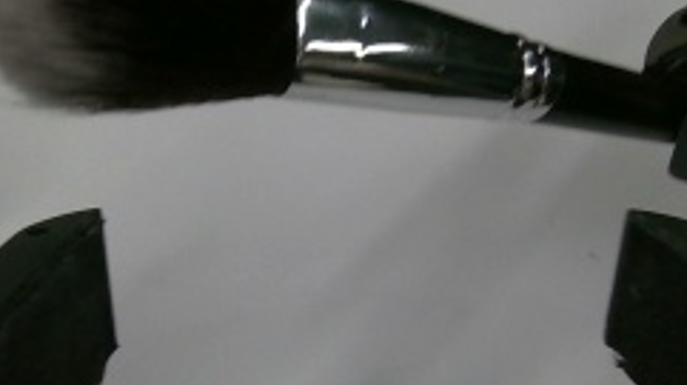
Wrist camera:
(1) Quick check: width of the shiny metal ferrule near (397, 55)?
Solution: 1.3 cm.
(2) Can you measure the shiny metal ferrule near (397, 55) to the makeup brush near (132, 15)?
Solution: 3.4 cm.
